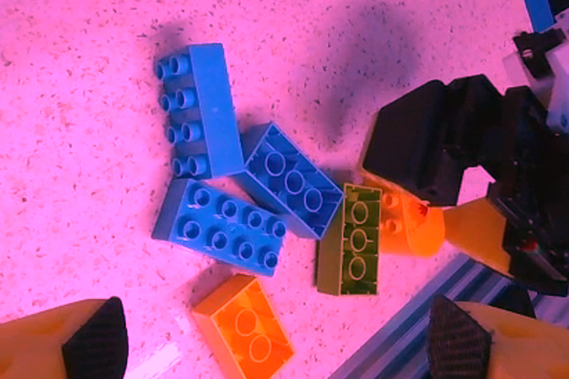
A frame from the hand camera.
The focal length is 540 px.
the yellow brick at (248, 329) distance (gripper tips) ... 0.185 m.
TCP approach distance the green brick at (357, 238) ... 0.188 m.
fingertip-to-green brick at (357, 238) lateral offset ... 0.046 m to the right.
